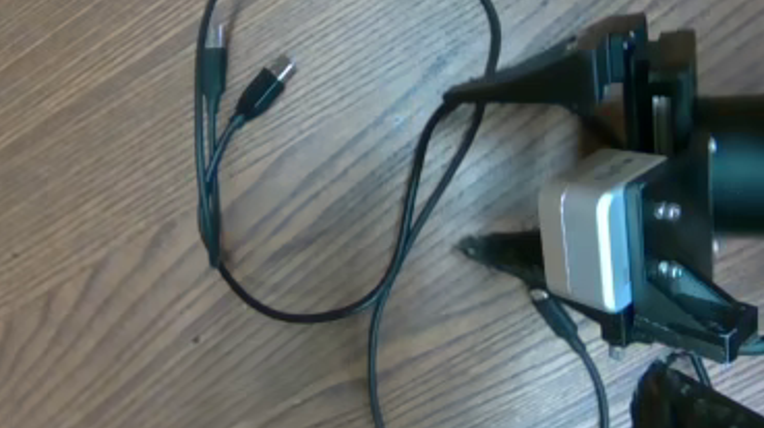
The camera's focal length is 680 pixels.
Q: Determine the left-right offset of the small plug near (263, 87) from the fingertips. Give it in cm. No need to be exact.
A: Centering the tool tip on the small plug near (263, 87) calls for a sideways translation of 3 centimetres to the left.
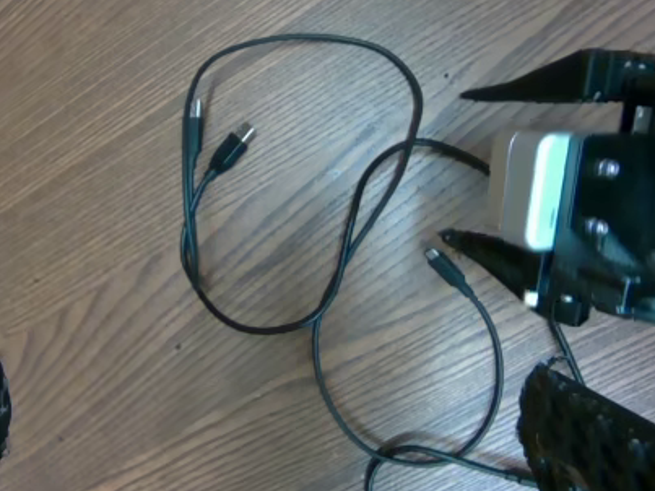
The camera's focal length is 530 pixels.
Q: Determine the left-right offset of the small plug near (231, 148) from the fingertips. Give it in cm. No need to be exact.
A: Centering the tool tip on the small plug near (231, 148) calls for a sideways translation of 3 centimetres to the left.
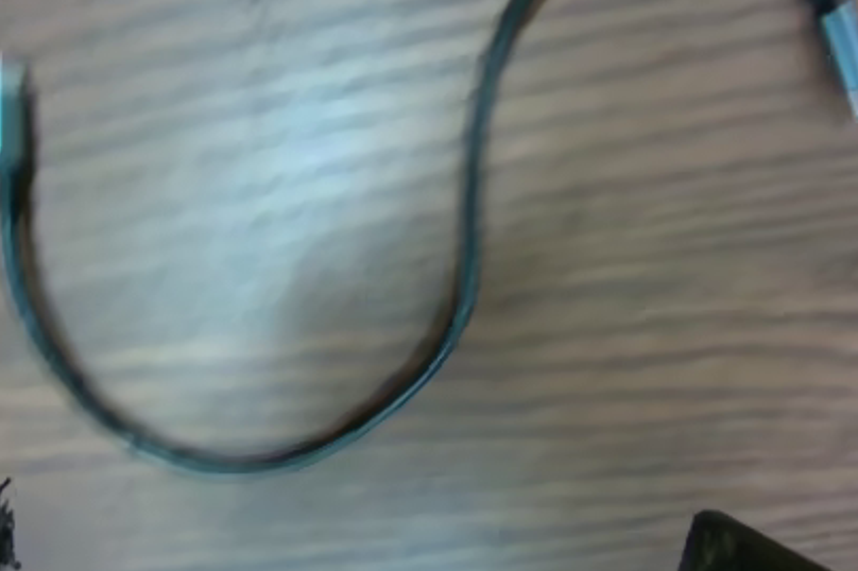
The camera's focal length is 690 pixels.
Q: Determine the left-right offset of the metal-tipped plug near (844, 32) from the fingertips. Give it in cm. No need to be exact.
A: Centering the tool tip on the metal-tipped plug near (844, 32) calls for a sideways translation of 13 centimetres to the right.
